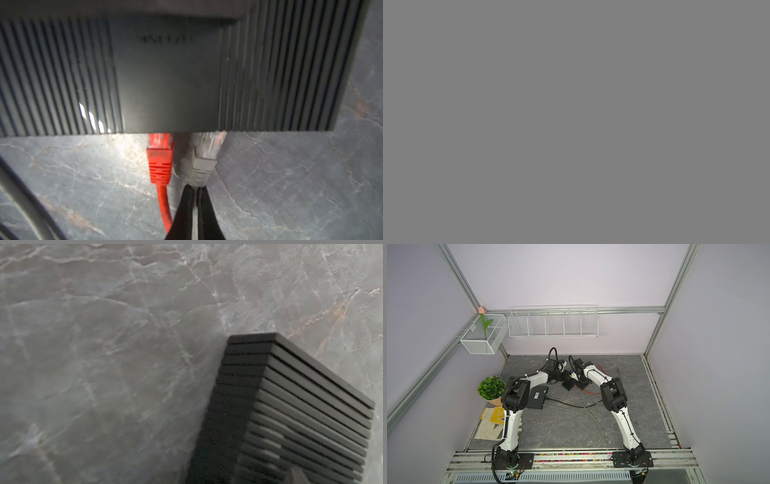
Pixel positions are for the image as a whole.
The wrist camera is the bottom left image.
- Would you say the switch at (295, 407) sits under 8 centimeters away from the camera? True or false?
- False
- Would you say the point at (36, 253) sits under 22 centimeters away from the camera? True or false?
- True
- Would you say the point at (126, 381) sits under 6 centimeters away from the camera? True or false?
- False
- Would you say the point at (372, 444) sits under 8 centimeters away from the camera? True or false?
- False
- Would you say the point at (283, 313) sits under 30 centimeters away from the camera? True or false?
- True
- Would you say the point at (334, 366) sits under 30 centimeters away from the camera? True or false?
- True
